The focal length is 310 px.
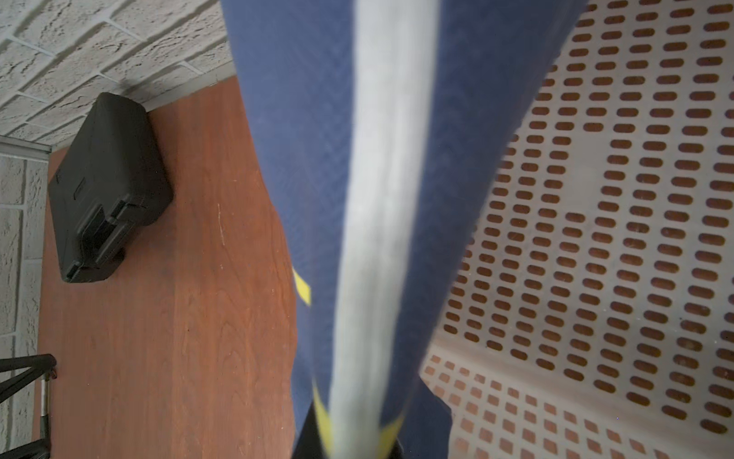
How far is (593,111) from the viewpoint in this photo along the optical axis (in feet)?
0.706

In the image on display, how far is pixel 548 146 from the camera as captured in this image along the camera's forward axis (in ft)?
0.746

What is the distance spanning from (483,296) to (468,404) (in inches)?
3.12

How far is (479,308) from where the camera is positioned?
0.805 ft

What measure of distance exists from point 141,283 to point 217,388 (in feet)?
0.729

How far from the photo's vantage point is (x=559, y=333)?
0.724ft

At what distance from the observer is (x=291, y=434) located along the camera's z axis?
0.330 metres

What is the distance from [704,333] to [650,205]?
0.073m

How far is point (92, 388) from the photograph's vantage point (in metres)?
0.545

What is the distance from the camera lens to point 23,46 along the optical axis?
37.1cm

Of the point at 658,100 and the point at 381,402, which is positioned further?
the point at 658,100

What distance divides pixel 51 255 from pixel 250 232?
2.083ft

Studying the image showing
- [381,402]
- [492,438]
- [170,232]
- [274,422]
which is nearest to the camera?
[381,402]

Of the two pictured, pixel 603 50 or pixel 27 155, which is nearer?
pixel 603 50

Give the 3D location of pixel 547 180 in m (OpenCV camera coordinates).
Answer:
(0.129, -0.033, 0.227)

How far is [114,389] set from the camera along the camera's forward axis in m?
0.508

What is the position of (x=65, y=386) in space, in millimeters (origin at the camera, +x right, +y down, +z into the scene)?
(-611, 296, 599)

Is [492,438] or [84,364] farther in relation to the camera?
[84,364]

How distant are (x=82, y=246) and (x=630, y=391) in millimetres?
653

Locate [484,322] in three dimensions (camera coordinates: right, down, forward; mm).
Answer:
(89, 66, 242)

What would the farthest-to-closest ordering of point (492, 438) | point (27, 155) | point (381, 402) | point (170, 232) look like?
point (27, 155)
point (170, 232)
point (492, 438)
point (381, 402)

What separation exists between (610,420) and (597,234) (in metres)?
0.110

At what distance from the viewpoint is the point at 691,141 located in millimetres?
194
